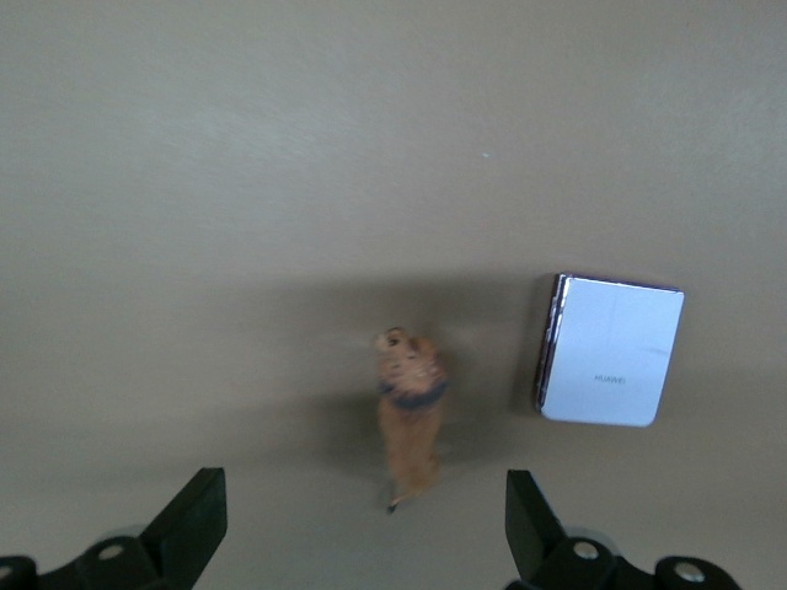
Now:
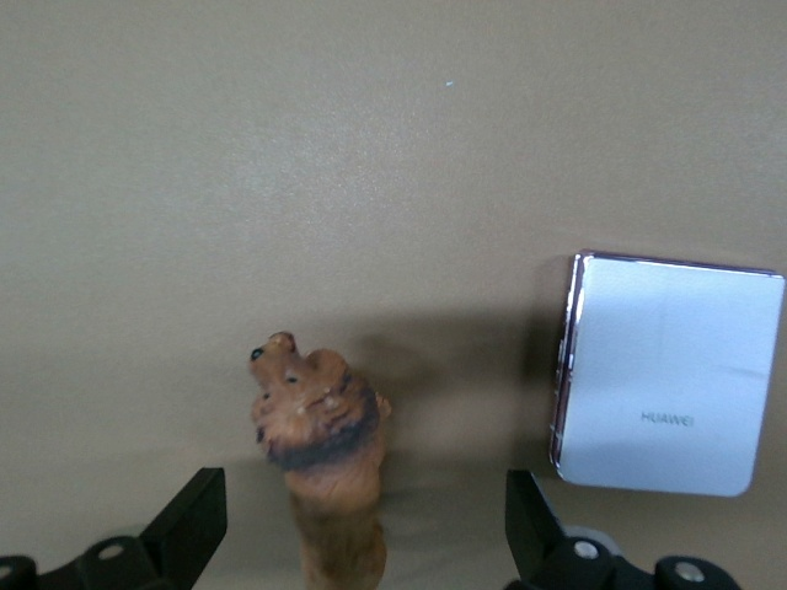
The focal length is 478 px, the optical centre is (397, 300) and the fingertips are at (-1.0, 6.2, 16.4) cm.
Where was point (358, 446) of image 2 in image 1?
[442, 395]
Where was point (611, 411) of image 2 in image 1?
[576, 374]
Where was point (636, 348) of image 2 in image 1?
[594, 336]
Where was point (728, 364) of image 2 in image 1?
[647, 346]
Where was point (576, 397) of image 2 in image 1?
[556, 367]
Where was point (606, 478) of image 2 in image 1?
[571, 416]
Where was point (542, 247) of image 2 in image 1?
[539, 266]
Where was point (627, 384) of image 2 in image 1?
[587, 358]
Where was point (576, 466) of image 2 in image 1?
[553, 409]
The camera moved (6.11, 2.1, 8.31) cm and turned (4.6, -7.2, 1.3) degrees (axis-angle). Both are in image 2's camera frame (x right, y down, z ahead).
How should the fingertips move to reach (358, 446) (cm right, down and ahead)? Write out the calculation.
Match in image 1: (442, 395)
Lens distortion: small
Without the rotation = (442, 395) rotated by (-4.6, 7.2, -1.3) degrees = (508, 436)
Shift in x = 508 − 358 = 150 px
Pixels from centre = 508 − 397 = 111 px
Depth = (focal length × move right − pixels from centre × move ahead) / shift = (478 × 6.11 − 111 × 8.31) / 150 = (2920.58 − 922.41) / 150 = 1998.17 / 150 = 13.3 cm
Right of the camera = (x − centre x) × depth / focal length = (358 − 397) × 13.3 / 478 = -1.1 cm
Down from the camera = (y − centre y) × depth / focal length = (446 − 300) × 13.3 / 478 = 4.1 cm
Offset = (right, down, depth) − fingertips = (-1.1, 4.1, 13.3) − (-1.0, 6.2, 16.4) = (-0.1, -2.1, -3.1) cm
Would the fingertips close on that exact spot? no
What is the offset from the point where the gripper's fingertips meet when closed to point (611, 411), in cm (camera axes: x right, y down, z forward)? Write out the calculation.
Match in image 1: (576, 374)
Lens distortion: small
Without the rotation = (576, 374) rotated by (-4.6, 7.2, -1.3) degrees = (654, 414)
Shift in x = 654 − 611 = 43 px
Pixels from centre = 654 − 397 = 257 px
Depth = (focal length × move right − pixels from centre × move ahead) / shift = (478 × 6.11 − 257 × 8.31) / 43 = (2920.58 − 2135.67) / 43 = 784.91 / 43 = 18.3 cm
Right of the camera = (x − centre x) × depth / focal length = (611 − 397) × 18.3 / 478 = 8.2 cm
Down from the camera = (y − centre y) × depth / focal length = (411 − 300) × 18.3 / 478 = 4.2 cm
Offset = (right, down, depth) − fingertips = (8.2, 4.2, 18.3) − (-1.0, 6.2, 16.4) = (9.2, -2.0, 1.9) cm
Would the fingertips close on that exact spot? no
